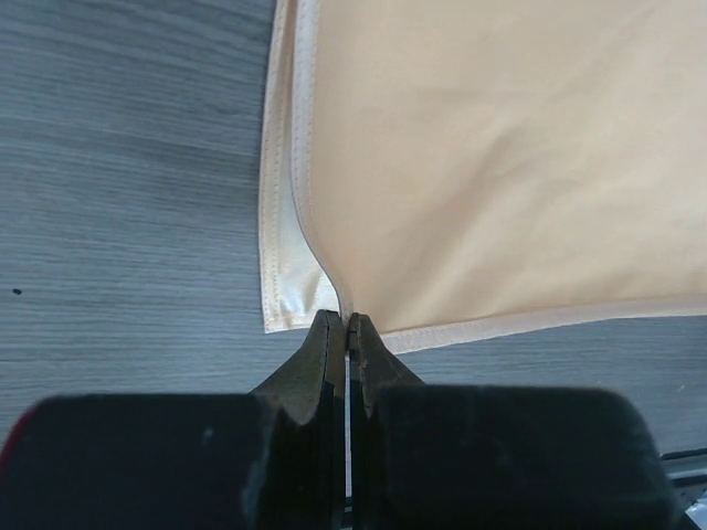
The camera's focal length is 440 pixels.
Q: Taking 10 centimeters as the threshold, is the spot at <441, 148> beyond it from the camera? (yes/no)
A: Yes.
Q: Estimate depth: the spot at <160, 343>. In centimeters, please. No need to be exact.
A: 19 centimeters.
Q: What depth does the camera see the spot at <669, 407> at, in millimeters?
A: 390 millimeters.
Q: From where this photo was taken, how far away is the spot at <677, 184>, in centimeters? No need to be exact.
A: 24 centimeters.
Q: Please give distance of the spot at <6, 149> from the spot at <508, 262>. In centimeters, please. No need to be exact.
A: 22 centimeters.
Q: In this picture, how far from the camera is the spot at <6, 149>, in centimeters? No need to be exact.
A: 14 centimeters.
